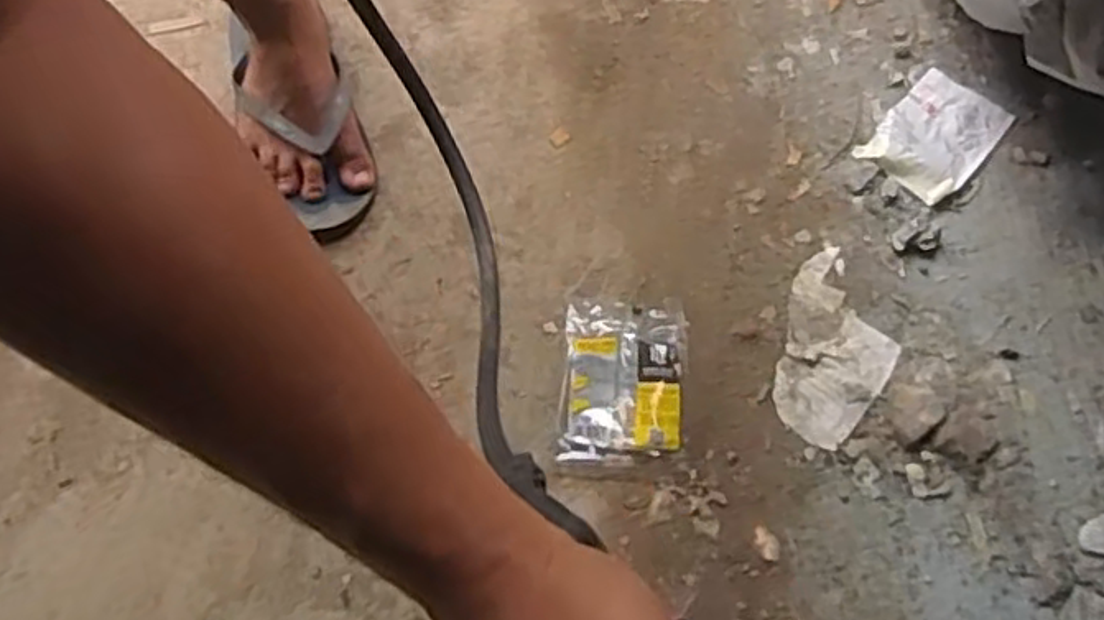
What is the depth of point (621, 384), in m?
0.84
